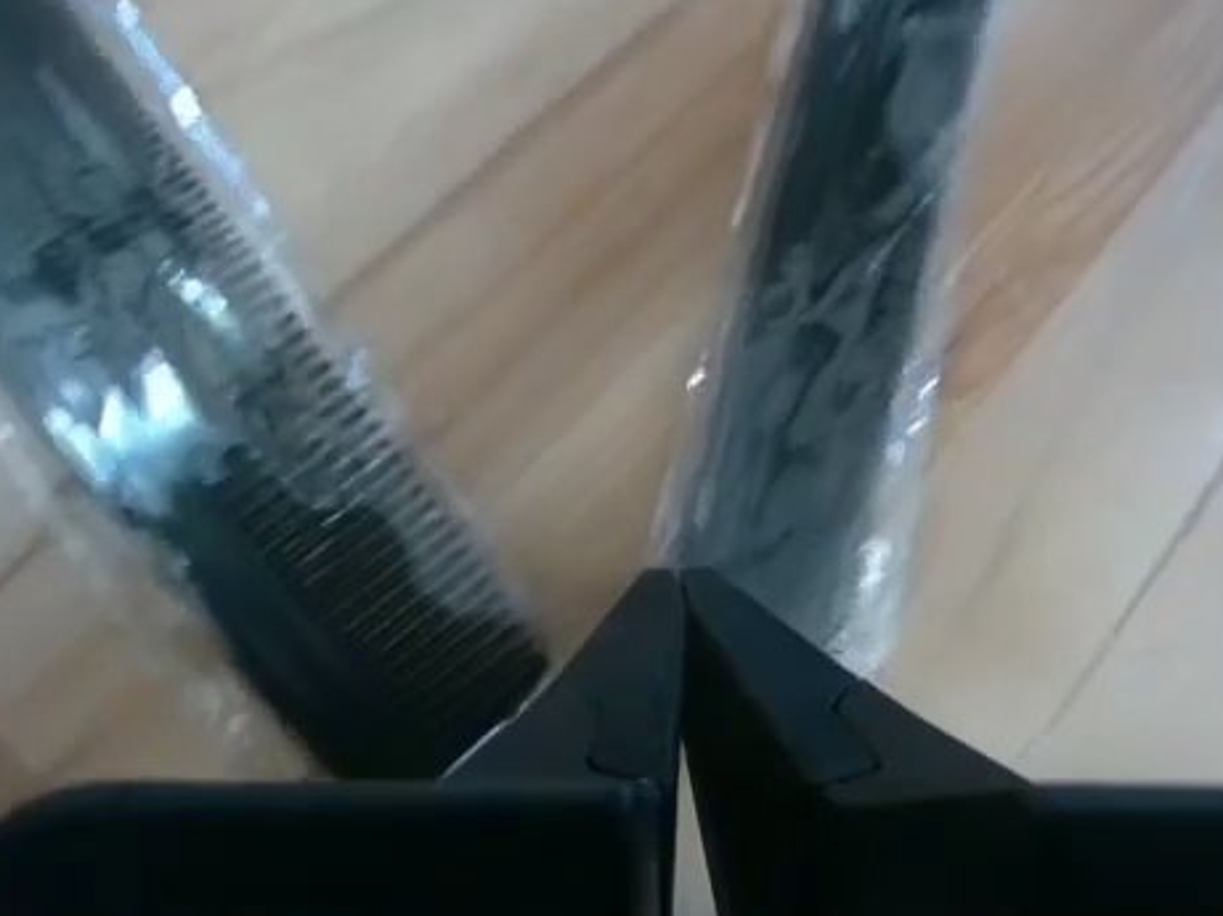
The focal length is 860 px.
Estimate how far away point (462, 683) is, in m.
0.108
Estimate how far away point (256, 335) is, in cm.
10.4
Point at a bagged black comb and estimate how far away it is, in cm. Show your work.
Pixel: (118, 298)
Opposite edges: (34, 424), (256, 243)
Size in pixels = √((256 − 34)² + (424 − 243)²) = 286 px
True size ≈ 3.2 cm
Distance from the camera = focal length × true size / size in pixels = 860 × 3.2 / 286 = 9.6 cm
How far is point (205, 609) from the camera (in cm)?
9.9
